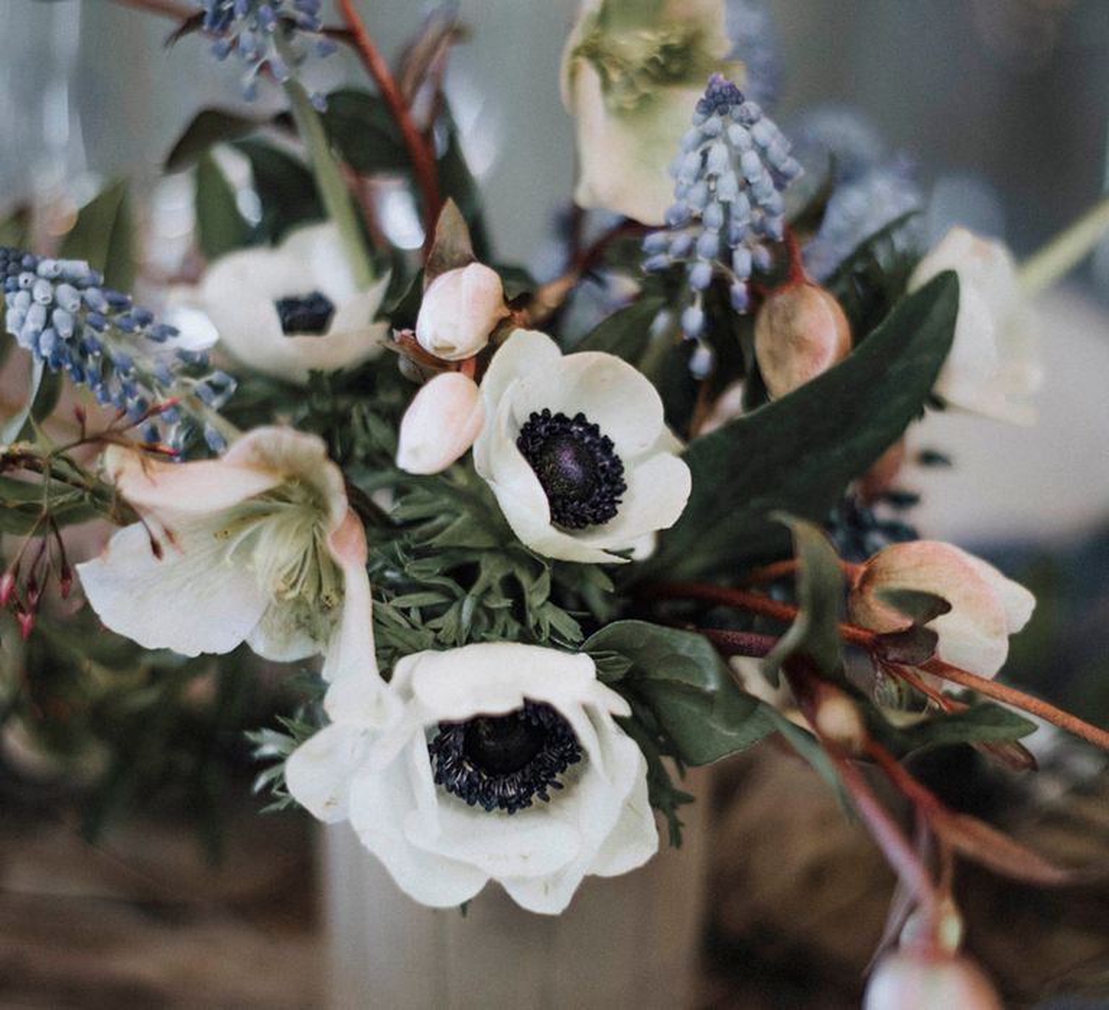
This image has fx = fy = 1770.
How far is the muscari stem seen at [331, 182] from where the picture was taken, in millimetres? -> 427
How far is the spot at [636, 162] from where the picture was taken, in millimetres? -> 416
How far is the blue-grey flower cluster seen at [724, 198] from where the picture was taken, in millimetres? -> 371
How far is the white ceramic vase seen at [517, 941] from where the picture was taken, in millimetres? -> 442
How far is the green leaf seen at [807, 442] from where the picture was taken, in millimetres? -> 395
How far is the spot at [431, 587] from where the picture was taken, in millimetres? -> 389
